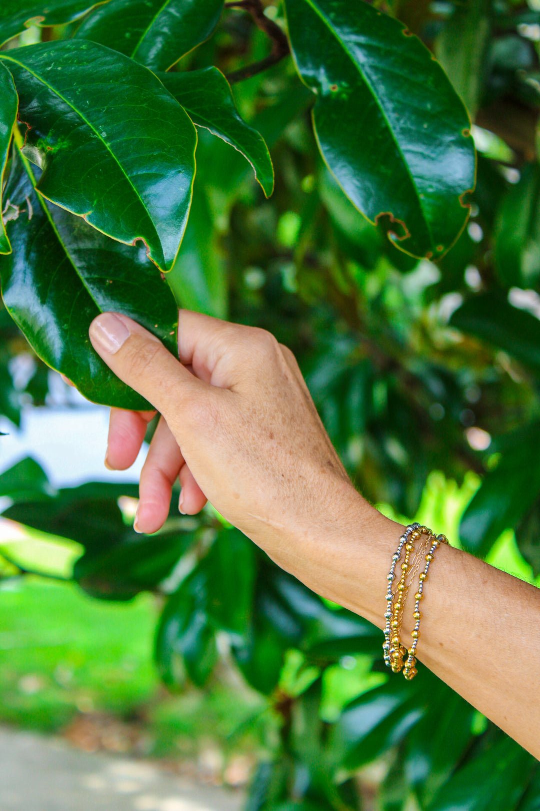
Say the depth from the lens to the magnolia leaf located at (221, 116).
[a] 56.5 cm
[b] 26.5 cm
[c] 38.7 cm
c
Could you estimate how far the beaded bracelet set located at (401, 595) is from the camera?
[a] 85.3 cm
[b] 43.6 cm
b
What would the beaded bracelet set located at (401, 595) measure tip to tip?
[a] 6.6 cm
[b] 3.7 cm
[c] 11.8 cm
a
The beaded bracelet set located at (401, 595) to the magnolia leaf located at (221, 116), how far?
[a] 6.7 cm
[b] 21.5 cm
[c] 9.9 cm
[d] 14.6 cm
b
